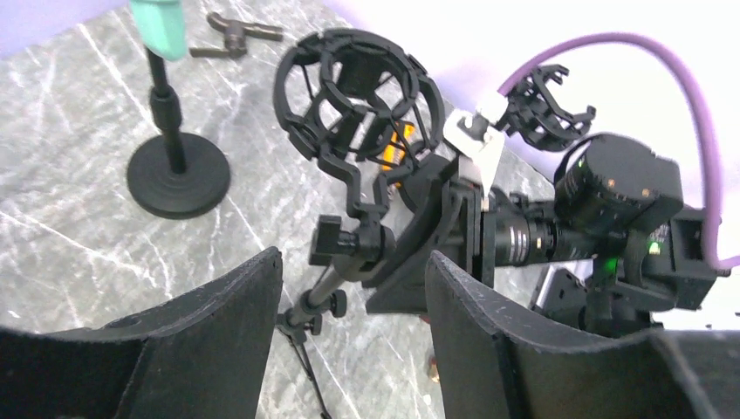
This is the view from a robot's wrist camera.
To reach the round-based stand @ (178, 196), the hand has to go left.
